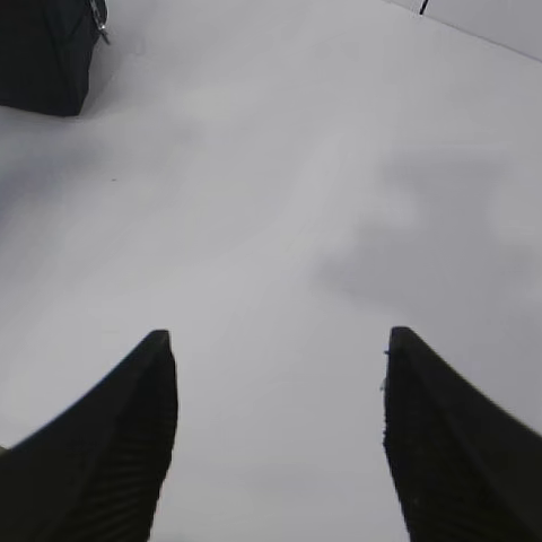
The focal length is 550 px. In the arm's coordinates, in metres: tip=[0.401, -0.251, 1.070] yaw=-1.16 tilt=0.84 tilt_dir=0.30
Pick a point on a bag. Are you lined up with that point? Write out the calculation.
Bag: pixel (15, 53)
Spot straight below the gripper: (218, 454)
Offset right in the image ≈ -0.169 m
Offset up in the image ≈ 0.292 m
Image right, in the arm's axes = (cos(yaw), sin(yaw)) = (cos(-1.16), sin(-1.16)) = (0.399, -0.917)
Image up, in the arm's axes = (-sin(yaw), cos(yaw)) = (0.917, 0.399)
Move = offset right × image right + offset up × image up = -0.169 × (0.399, -0.917) + 0.292 × (0.917, 0.399) = (0.200, 0.271) m
New position = tip + move = (0.401, -0.251) + (0.200, 0.271) = (0.601, 0.020) m
Length of the move = √(0.200² + 0.271²) = 0.337 m
Lined up (within 0.02 m)? 0.337 ≥ 0.02, so no
